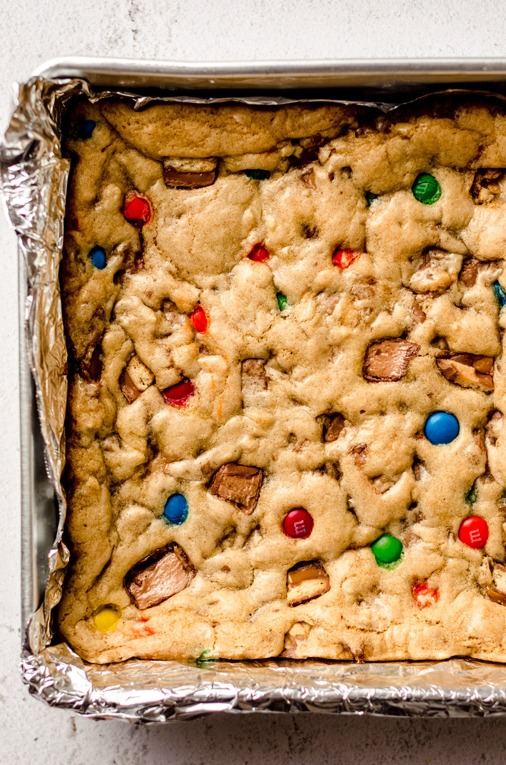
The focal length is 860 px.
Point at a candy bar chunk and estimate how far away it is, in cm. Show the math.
Position in the image: (159, 576)
Endpoints: (130, 598), (187, 555)
Span in the image = sqrt((187 - 130)^2 + (598 - 555)^2) = 71 px
Real span ≈ 2.7 cm
Depth = focal length * real span / span in the image = 860 * 2.7 / 71 = 32.7 cm
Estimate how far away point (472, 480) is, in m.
0.33
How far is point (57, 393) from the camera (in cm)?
31.3
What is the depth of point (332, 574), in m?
0.33
